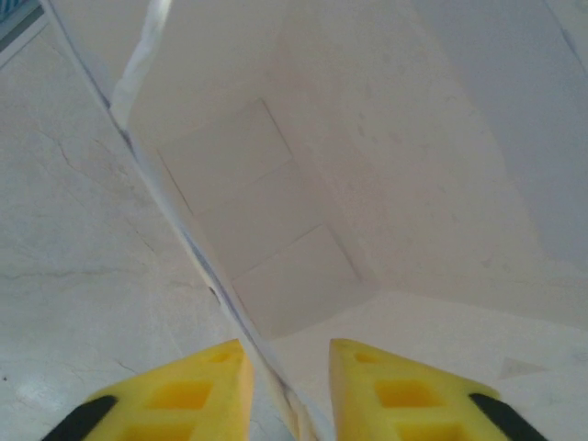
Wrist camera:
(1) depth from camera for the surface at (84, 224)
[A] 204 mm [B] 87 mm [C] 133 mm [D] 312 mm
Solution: [D] 312 mm
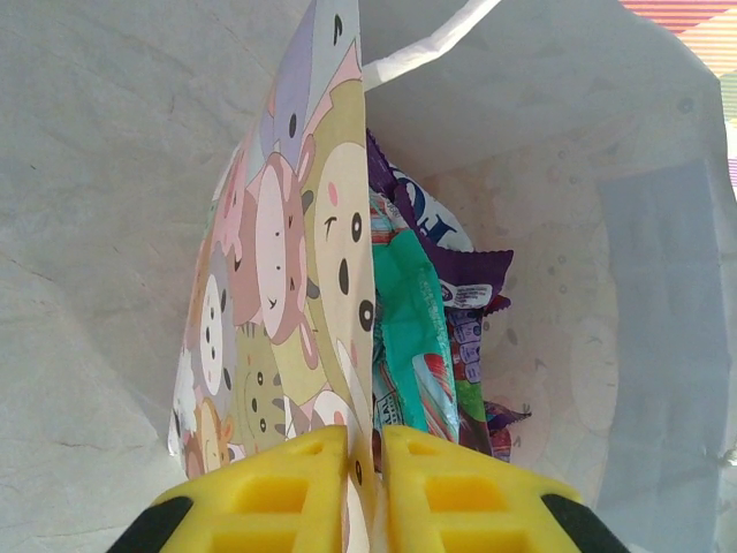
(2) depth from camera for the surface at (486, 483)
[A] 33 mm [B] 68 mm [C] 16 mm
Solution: [B] 68 mm
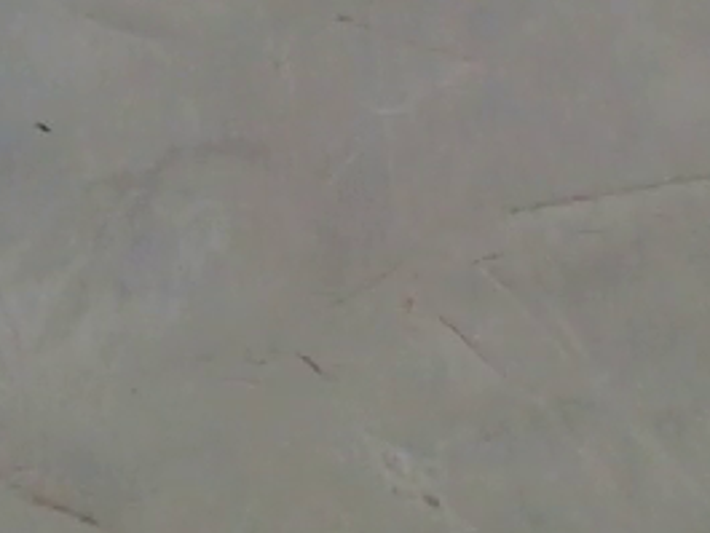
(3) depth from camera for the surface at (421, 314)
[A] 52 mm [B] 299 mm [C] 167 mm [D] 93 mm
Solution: [C] 167 mm
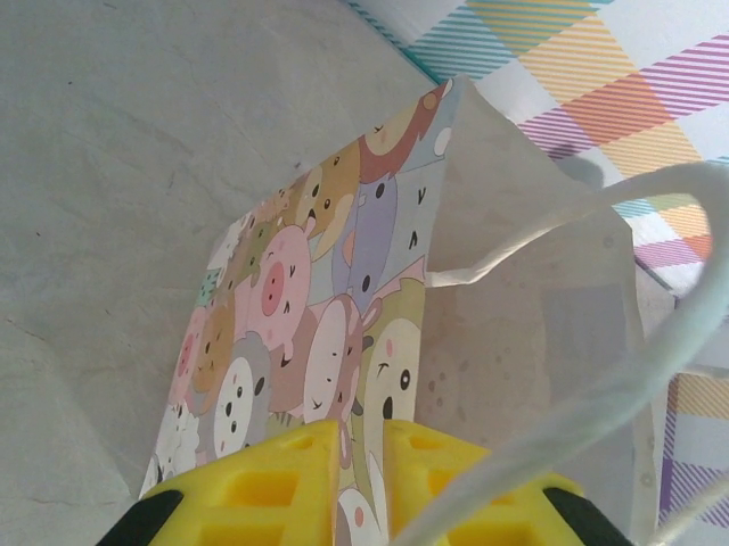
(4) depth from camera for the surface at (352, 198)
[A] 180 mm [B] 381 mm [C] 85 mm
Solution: [A] 180 mm
